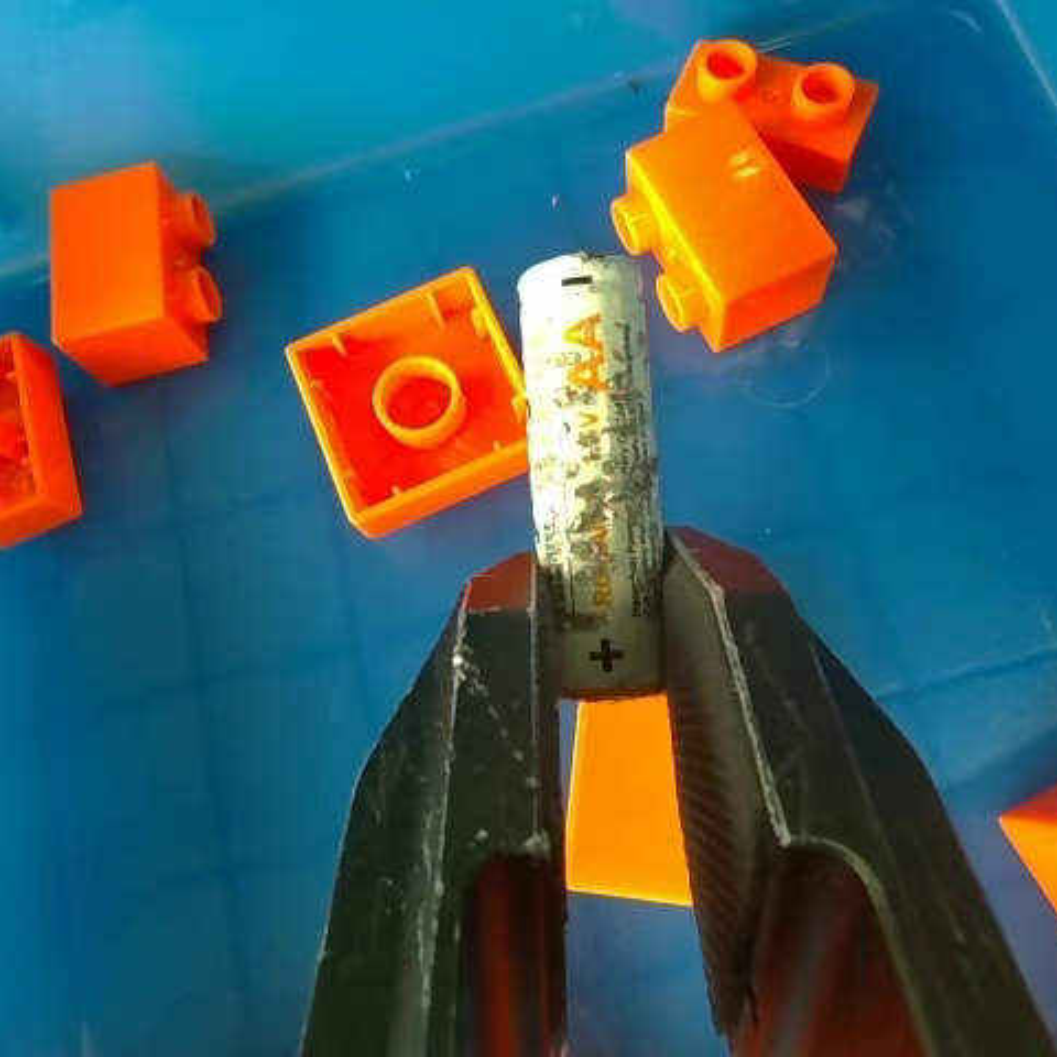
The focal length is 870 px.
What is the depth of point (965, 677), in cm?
11.8
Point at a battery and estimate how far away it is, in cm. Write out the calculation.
Location: (589, 487)
Edges: (578, 254), (608, 693)
Size in pixels = sqrt((608 - 578)^2 + (693 - 254)^2) = 440 px
True size ≈ 4.8 cm
Distance from the camera = focal length * true size / size in pixels = 870 * 4.8 / 440 = 9.5 cm
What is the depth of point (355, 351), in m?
0.136
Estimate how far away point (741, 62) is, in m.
0.141
